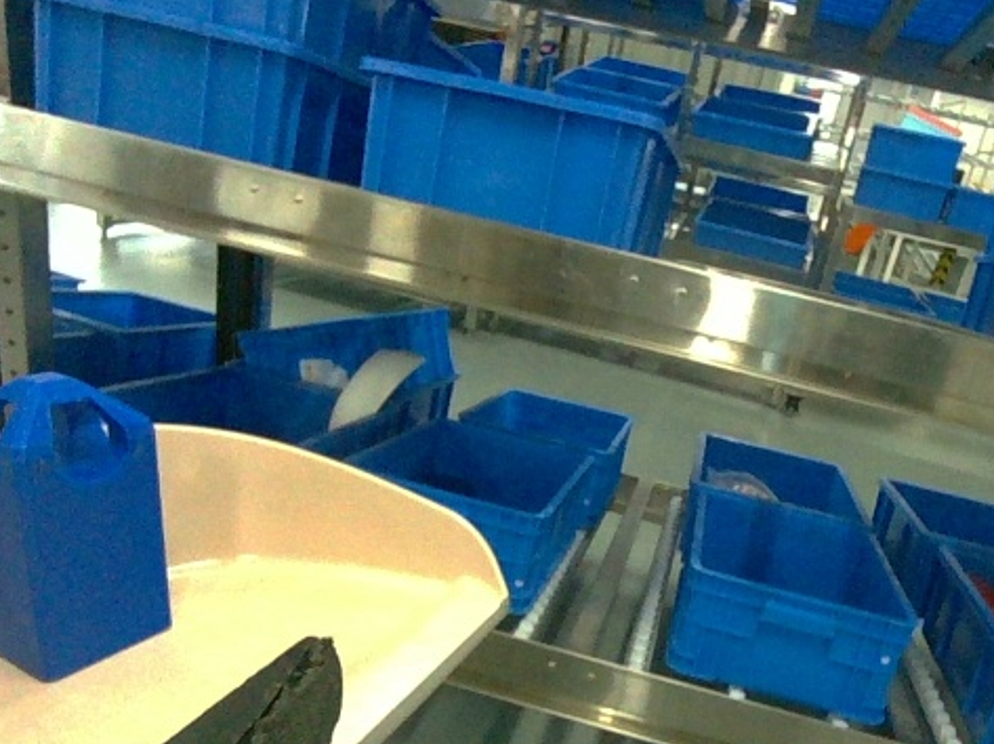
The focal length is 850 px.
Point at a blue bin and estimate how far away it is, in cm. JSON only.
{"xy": [793, 610], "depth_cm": 114.5}
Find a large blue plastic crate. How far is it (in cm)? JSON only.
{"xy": [503, 152], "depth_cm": 96.4}
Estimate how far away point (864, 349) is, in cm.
94.5
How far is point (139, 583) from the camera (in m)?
0.292
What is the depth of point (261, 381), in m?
1.649
